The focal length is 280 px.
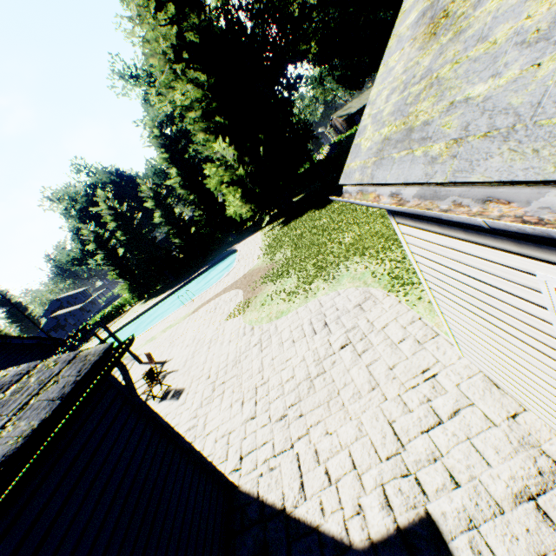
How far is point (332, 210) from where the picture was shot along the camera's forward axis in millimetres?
18438

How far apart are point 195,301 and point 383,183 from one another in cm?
1842

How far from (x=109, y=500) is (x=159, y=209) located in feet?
121

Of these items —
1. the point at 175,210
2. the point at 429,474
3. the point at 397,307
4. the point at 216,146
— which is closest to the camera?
the point at 429,474

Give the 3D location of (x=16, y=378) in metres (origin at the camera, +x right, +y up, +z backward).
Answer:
(-3.25, -1.25, -3.46)

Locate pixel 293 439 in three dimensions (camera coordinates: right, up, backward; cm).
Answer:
(29, -308, -531)

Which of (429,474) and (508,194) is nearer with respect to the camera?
(508,194)

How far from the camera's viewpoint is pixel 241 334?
10.7 m

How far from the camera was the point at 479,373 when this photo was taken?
4.29 m

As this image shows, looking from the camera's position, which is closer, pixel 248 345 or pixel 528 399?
pixel 528 399

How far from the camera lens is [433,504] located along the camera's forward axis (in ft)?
11.0

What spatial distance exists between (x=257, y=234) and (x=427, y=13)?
25.8 meters

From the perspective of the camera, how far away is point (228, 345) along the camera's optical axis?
10.6 m

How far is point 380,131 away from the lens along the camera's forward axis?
325 centimetres

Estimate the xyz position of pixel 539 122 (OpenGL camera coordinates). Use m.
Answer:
(1.28, 0.76, -1.37)

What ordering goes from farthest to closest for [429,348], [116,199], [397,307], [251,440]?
[116,199]
[397,307]
[251,440]
[429,348]

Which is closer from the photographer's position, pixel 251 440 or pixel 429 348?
pixel 429 348

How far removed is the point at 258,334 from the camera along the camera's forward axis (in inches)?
387

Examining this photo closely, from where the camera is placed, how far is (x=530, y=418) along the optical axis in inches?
137

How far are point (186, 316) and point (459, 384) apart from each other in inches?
637

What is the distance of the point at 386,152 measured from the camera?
296 centimetres

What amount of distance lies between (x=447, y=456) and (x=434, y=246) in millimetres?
2784

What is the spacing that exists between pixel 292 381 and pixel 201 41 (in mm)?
24153
